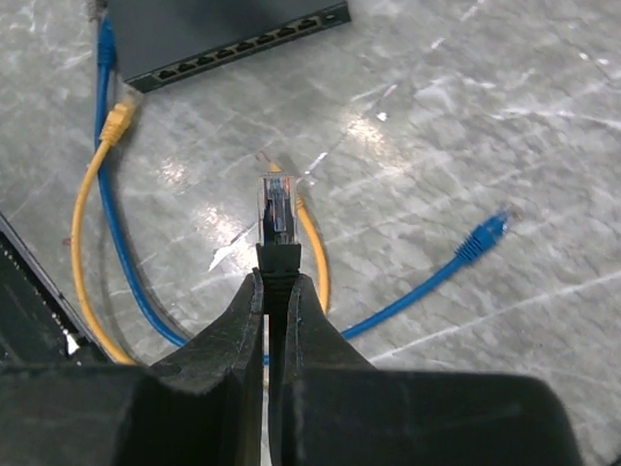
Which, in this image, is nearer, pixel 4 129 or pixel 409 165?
pixel 409 165

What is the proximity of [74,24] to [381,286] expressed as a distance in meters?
0.304

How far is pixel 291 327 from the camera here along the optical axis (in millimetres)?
98

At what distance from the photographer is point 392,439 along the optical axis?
31mm

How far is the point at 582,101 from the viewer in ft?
0.887

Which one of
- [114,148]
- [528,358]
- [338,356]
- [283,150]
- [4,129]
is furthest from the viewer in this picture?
[4,129]

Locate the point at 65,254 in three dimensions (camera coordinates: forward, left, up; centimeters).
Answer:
(33.6, 18.5, -1.6)

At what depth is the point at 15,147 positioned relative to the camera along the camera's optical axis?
350 millimetres

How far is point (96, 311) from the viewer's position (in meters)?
0.329

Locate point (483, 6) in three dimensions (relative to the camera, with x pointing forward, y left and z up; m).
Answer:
(0.284, -0.108, 0.141)

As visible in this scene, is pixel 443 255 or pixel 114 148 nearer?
pixel 443 255

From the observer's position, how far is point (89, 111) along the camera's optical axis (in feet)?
1.106

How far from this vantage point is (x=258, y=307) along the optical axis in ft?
0.363

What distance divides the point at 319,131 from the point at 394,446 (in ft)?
0.926

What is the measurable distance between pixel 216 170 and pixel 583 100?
23.3cm

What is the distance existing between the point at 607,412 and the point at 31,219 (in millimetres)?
408

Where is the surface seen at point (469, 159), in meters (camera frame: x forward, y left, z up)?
(0.282, -0.098, 0.045)

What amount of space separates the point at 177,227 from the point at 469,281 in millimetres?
197

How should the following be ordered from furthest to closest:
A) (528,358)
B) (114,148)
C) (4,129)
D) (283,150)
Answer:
(4,129)
(114,148)
(283,150)
(528,358)

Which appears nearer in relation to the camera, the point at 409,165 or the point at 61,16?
the point at 409,165

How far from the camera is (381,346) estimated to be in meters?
0.287

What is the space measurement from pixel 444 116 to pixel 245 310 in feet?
0.729

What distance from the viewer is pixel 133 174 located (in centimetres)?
32.7
